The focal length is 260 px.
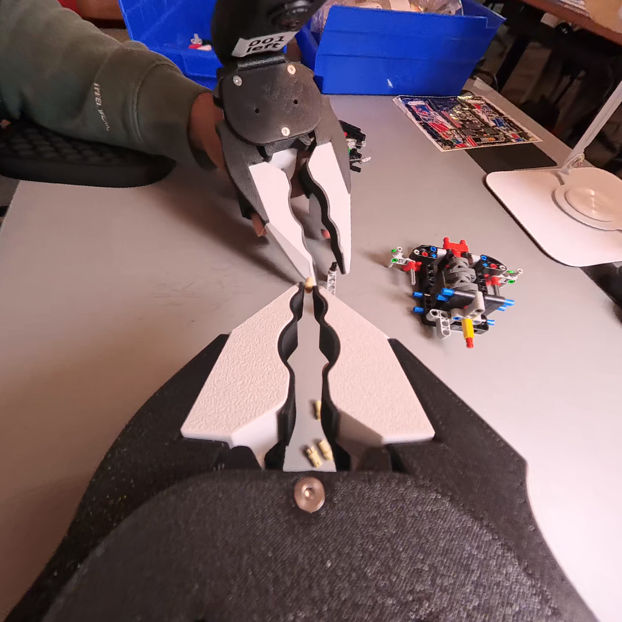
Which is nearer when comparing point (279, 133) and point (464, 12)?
point (279, 133)

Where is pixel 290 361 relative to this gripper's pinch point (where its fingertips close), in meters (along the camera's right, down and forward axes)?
(-0.016, 0.054, 0.049)

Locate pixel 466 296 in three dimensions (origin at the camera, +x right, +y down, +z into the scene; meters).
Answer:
(0.120, -0.011, 0.201)

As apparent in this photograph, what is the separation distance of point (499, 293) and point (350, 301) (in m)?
0.135

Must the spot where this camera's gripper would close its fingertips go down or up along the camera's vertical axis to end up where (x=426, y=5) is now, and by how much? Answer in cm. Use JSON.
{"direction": "up", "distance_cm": 47.5}

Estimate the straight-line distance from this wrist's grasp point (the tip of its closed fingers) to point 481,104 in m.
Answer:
0.589

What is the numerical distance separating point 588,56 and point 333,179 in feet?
6.208

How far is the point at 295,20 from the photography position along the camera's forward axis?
0.135 meters

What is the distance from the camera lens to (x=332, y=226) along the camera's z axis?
21.4cm

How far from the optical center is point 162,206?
273 mm

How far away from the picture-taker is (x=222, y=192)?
0.961ft

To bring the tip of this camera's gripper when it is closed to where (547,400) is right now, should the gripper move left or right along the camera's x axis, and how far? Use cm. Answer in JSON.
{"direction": "right", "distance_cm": 18.6}

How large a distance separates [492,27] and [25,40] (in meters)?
0.598

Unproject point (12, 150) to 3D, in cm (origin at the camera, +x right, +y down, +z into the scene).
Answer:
(-30.3, -16.3, 26.5)

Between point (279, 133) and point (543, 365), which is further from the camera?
point (543, 365)

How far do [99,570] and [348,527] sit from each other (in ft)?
0.130

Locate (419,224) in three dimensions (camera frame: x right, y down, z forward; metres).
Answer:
(0.124, -0.099, 0.298)

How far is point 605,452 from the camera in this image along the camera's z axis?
0.619 feet

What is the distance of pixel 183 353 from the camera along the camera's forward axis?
197 mm

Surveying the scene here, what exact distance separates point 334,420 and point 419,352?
166 mm

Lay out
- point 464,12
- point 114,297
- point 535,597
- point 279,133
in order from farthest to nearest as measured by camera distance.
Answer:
point 464,12 > point 114,297 > point 279,133 > point 535,597

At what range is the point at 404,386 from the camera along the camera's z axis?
0.076 meters

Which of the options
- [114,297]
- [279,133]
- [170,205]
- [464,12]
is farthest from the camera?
[464,12]

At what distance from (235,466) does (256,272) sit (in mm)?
200

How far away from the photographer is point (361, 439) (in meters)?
0.068

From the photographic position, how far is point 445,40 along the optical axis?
1.326ft

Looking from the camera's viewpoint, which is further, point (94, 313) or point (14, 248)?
point (14, 248)
